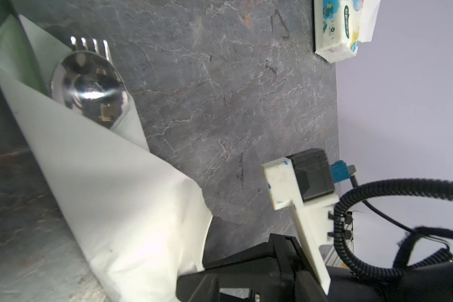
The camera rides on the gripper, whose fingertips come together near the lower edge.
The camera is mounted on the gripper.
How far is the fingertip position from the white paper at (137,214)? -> 3.6 inches.
